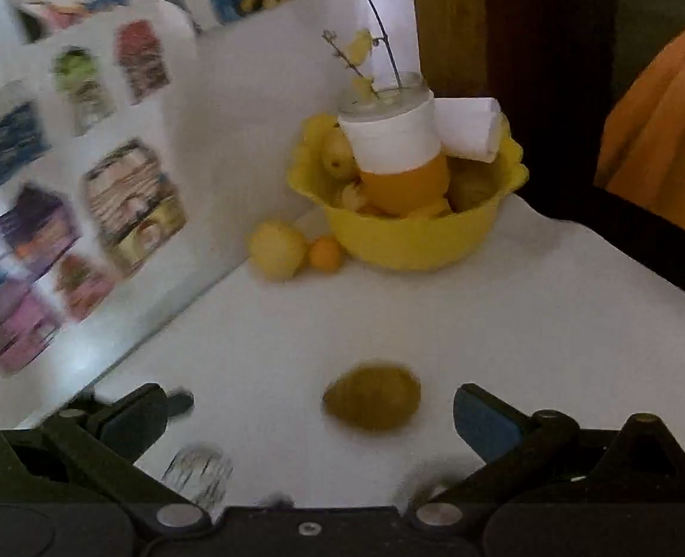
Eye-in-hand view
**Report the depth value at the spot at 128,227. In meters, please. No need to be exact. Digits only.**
0.34

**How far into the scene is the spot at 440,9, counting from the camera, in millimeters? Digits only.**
367

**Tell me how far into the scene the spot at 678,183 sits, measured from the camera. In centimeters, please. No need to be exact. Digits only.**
48

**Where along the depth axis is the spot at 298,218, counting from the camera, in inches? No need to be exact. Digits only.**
19

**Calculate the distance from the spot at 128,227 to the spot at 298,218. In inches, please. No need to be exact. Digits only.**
8

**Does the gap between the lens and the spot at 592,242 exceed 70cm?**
no

